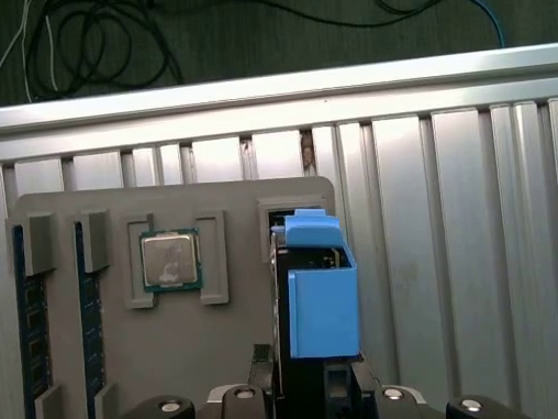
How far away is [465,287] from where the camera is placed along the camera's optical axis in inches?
11.41

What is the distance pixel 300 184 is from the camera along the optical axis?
0.923 feet

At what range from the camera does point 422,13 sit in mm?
1102

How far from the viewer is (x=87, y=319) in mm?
267

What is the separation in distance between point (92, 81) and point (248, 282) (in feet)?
3.38

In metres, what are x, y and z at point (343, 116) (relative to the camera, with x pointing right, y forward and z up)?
(0.043, 0.286, 0.062)

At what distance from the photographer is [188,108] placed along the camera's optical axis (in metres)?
0.29

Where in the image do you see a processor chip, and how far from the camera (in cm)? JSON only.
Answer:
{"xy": [168, 261], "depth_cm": 27.1}

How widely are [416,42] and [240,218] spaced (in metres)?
1.01

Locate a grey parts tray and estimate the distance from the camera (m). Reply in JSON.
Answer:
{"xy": [233, 368], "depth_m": 0.285}

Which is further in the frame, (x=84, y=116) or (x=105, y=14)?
(x=105, y=14)

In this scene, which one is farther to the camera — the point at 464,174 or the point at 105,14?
the point at 105,14

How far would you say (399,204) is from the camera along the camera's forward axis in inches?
11.35

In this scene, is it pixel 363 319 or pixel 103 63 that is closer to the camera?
pixel 363 319

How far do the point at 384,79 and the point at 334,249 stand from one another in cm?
18.7

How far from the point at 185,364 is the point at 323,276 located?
195 millimetres

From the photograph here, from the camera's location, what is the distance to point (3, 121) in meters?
0.29

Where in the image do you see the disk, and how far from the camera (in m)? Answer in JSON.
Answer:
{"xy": [322, 307], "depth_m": 0.124}

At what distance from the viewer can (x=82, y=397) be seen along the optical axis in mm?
283

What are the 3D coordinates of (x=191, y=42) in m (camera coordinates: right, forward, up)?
(-0.225, 1.111, 0.431)
